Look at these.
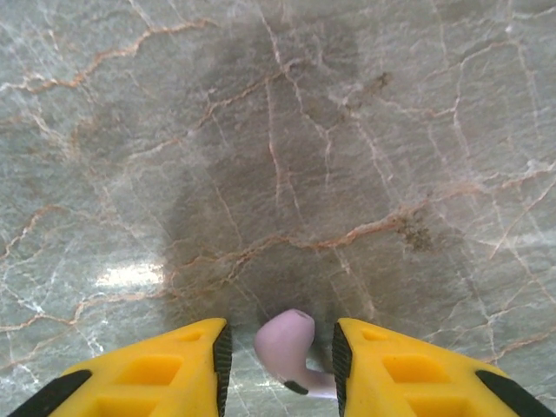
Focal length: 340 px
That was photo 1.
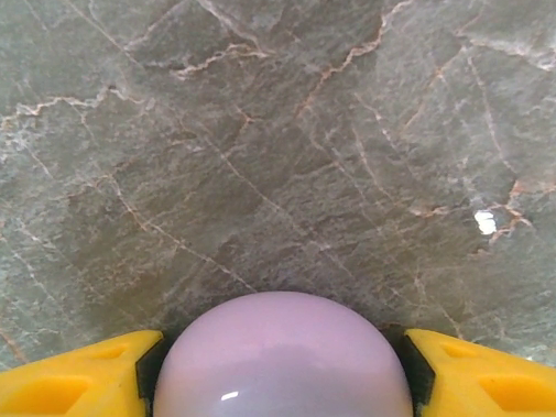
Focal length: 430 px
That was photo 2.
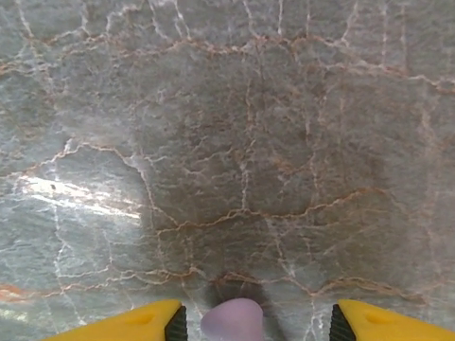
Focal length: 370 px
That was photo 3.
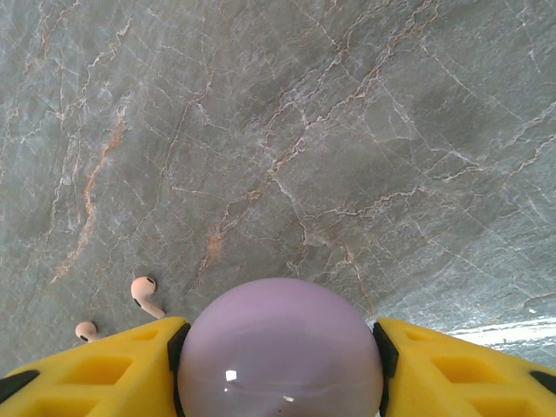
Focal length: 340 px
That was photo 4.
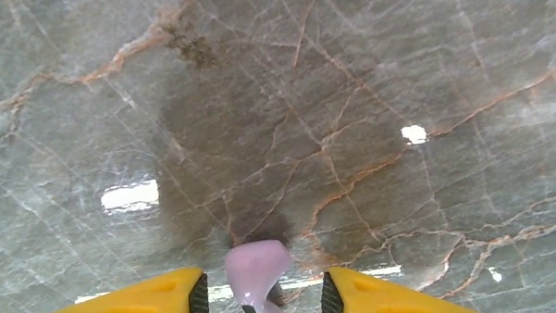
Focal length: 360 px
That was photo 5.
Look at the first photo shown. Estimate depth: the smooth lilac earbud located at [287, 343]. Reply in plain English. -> The camera sees the smooth lilac earbud located at [287, 343] at a depth of 8.4 centimetres.
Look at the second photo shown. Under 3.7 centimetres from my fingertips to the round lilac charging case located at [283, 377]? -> Yes
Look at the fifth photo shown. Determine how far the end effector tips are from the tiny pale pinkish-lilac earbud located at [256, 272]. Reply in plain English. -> Measured from the fingertips, the tiny pale pinkish-lilac earbud located at [256, 272] is 0.8 centimetres away.
